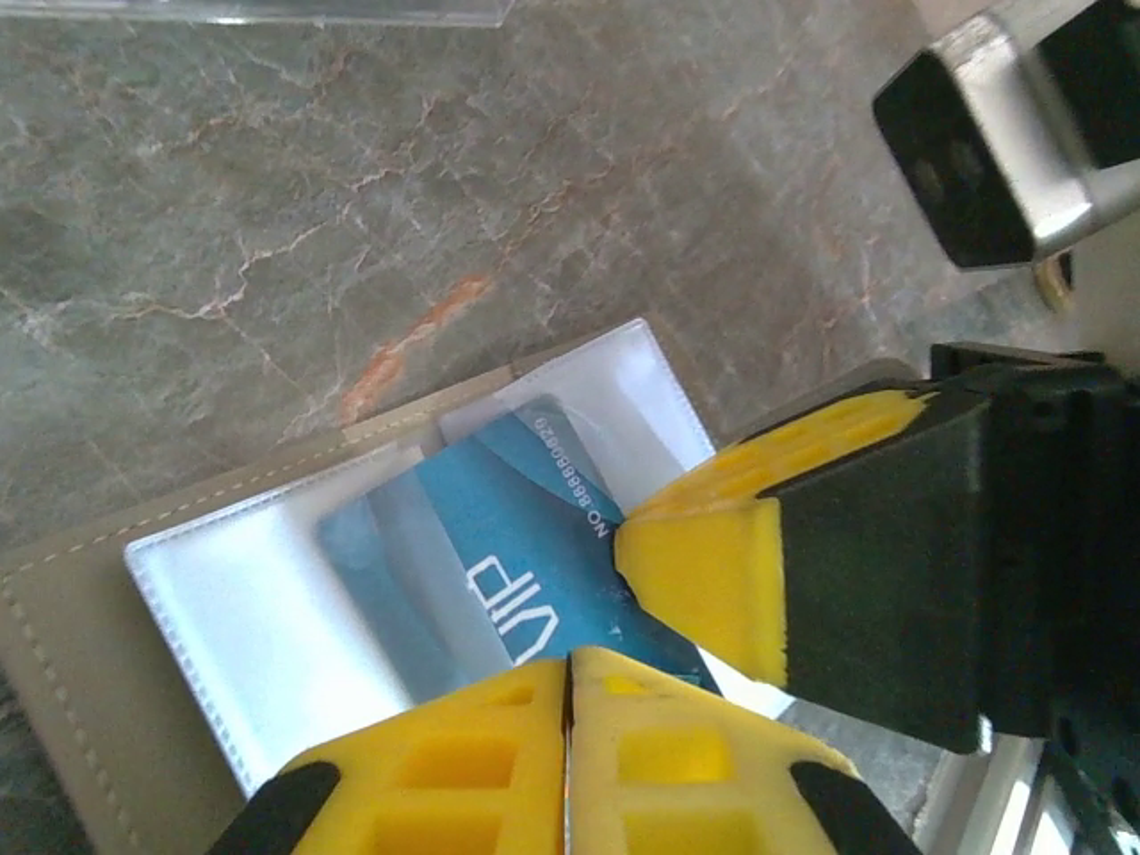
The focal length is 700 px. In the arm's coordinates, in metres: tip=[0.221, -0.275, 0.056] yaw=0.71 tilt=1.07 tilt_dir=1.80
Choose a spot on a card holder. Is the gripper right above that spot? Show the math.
Card holder: at (72, 711)
Spot straight below the gripper: (414, 705)
Offset right in the picture ≈ -0.052 m
Offset up in the picture ≈ -0.003 m
Picture right, in the arm's axes = (cos(yaw), sin(yaw)) = (cos(0.71), sin(0.71)) = (0.758, 0.652)
Picture up, in the arm's axes = (-sin(yaw), cos(yaw)) = (-0.652, 0.758)
Move = offset right · picture right + offset up · picture up = -0.052 · (0.758, 0.652) + (-0.003) · (-0.652, 0.758) = (-0.037, -0.036) m
Goal = tip + move = (0.221, -0.275) + (-0.037, -0.036) = (0.184, -0.311) m
Distance to move = √((-0.037)² + (-0.036)²) = 0.052 m
Lined up (within 0.02 m)? 0.052 ≥ 0.02, so no
